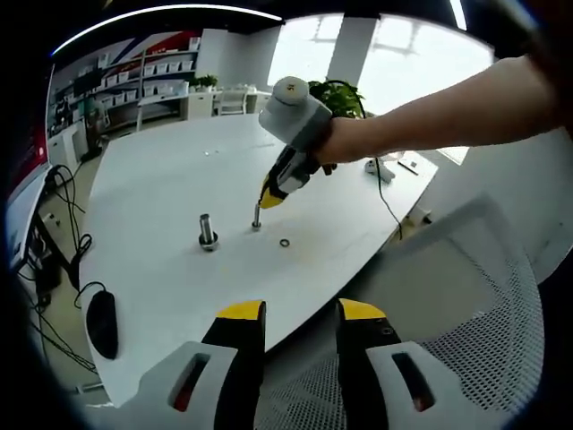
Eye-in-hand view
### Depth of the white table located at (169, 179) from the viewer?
43.8 centimeters

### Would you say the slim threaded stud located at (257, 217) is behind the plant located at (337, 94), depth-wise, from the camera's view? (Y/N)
N

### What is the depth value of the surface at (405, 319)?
20.6 centimeters

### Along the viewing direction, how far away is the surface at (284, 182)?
26.0 centimeters

